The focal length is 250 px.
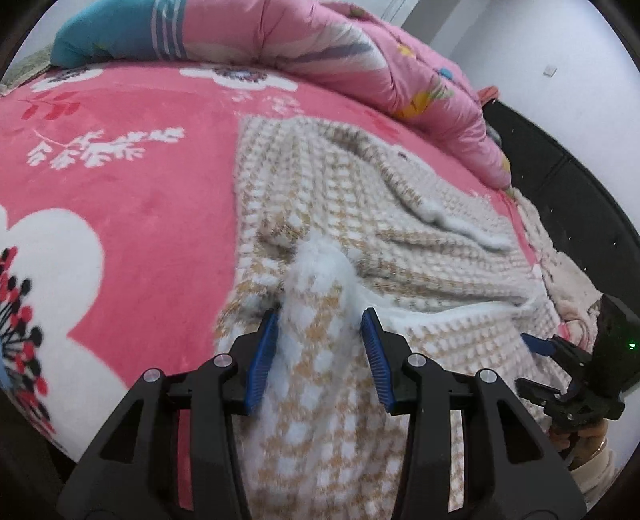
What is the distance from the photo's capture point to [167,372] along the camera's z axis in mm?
87

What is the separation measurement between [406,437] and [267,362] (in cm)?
8.7

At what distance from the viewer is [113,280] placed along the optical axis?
0.09 metres

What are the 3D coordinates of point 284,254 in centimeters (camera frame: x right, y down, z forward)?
(-1.9, 0.0, 12.4)

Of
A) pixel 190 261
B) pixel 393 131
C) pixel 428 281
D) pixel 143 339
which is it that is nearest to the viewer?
pixel 143 339

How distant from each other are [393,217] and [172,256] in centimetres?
15.9

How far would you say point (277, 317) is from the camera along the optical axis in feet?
0.36

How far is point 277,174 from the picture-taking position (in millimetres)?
158

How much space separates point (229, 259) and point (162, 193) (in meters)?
0.07

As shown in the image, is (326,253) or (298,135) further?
(298,135)

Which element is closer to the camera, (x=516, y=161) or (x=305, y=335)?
(x=305, y=335)

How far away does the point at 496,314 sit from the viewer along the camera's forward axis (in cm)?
17.6

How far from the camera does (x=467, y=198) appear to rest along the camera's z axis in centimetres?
29.9

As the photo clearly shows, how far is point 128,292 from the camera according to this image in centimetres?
9.6

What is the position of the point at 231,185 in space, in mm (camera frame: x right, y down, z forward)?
(-69, -53, 172)

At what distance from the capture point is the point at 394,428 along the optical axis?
100 mm

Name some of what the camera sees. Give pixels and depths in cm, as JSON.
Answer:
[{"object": "bed", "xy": [120, 208], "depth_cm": 11.7}]

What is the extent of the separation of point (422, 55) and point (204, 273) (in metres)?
0.89
